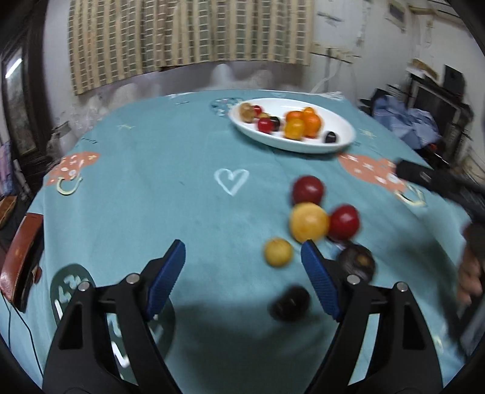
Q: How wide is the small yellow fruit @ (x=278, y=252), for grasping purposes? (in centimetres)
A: 2.6 cm
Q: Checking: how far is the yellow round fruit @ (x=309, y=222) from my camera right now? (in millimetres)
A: 159 mm
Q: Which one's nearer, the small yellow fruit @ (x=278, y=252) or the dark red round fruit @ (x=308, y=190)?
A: The small yellow fruit
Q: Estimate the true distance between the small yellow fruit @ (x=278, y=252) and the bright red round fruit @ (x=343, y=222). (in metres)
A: 0.070 m
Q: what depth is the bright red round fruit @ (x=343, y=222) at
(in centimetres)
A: 15.8 cm
